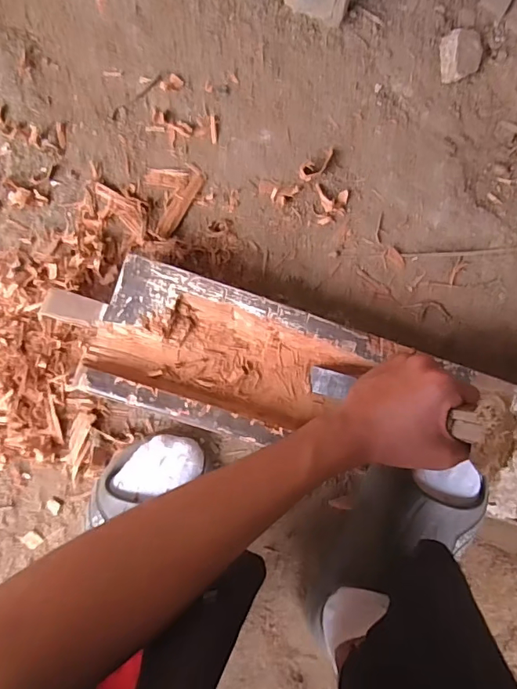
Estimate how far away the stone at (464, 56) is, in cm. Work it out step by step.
Edge pixels: (458, 28), (458, 81)
True span ≈ 5.9 cm
Span in the image = 81 - 28 = 53 px
Focal length ≈ 470 px
Depth = focal length · true span / span in the image = 470 · 5.9 / 53 = 52.3 cm
